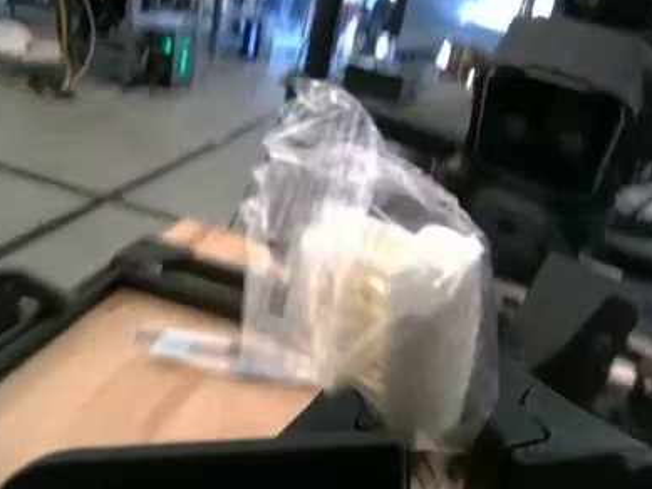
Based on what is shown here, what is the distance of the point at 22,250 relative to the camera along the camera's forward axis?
2146mm

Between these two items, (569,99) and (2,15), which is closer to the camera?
(569,99)

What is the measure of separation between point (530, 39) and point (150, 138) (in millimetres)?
3584

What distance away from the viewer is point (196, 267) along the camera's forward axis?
0.582 meters

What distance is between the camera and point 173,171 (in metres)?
3.109

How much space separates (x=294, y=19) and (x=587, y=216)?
5485 mm

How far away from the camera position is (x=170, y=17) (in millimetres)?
4685

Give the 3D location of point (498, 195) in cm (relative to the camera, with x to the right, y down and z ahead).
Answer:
(6.4, -1.8, 19.8)

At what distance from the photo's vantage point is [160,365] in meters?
0.462

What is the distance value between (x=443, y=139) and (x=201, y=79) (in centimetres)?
462.5

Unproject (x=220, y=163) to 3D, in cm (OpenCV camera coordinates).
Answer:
(-63.5, -49.6, 336.1)

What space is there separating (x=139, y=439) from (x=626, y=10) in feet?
1.270

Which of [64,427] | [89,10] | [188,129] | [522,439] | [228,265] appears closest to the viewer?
[522,439]

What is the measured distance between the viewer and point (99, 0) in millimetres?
4230

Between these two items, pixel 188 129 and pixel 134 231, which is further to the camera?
pixel 188 129

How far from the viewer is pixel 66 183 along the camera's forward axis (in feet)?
8.923

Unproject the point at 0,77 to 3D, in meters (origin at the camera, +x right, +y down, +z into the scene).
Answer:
(-2.284, -1.179, 3.970)

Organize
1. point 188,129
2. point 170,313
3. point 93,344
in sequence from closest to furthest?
point 93,344 → point 170,313 → point 188,129

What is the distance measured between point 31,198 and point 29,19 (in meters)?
2.541

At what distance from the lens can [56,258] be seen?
214.0 centimetres

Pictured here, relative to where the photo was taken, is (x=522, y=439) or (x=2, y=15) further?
(x=2, y=15)

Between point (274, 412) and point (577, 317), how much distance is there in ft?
1.071

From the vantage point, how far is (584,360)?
16.0 centimetres
